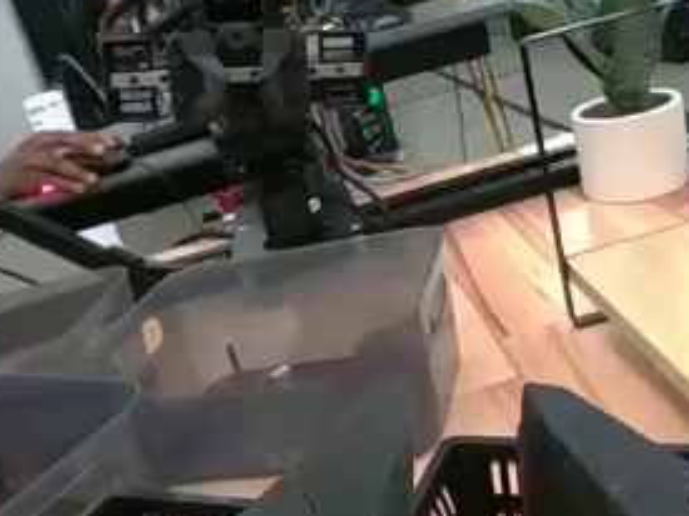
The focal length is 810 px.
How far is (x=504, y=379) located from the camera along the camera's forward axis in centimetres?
47.2

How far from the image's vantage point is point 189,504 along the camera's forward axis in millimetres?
363

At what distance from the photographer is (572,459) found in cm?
8.6

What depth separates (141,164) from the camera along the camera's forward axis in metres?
1.07

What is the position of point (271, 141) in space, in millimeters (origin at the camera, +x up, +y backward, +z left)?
(85, -598, 52)

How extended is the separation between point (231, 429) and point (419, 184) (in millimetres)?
428

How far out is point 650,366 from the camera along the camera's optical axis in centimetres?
43.8

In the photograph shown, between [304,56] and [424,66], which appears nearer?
[304,56]

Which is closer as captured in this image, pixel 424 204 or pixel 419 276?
pixel 419 276

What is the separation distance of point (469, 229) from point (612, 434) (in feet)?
2.10

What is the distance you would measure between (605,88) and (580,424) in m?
0.64

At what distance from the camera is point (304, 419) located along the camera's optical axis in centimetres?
42.7

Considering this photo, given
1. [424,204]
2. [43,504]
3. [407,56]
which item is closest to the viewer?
[43,504]

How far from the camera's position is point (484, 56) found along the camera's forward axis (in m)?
1.11

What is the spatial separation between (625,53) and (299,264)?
1.077 ft

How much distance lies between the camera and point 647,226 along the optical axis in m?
0.62

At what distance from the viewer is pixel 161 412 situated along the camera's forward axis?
450 millimetres

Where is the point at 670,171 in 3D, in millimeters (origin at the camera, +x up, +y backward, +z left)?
(73, -665, -274)

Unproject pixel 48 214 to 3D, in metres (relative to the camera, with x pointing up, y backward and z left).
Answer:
(0.054, -1.040, 0.366)

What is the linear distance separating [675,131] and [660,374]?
1.005 ft

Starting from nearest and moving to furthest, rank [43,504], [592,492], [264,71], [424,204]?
[592,492] < [43,504] < [264,71] < [424,204]

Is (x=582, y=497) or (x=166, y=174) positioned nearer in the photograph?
(x=582, y=497)

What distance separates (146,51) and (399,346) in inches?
11.21
